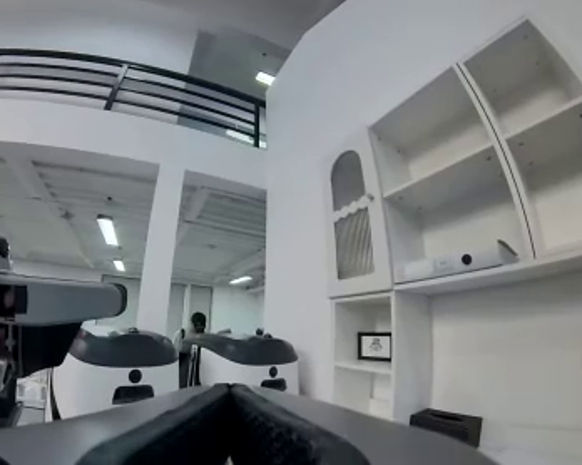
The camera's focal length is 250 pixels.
true distance the spot at pixel (206,148) to the spot at pixel (283,72):
4 ft
camera proximity the spot at pixel (206,148) vs the spot at pixel (221,111):
the spot at pixel (206,148)
range to the spot at pixel (271,141):
8 ft
depth order the spot at pixel (316,96) vs the spot at pixel (164,112) - farther:
the spot at pixel (164,112)
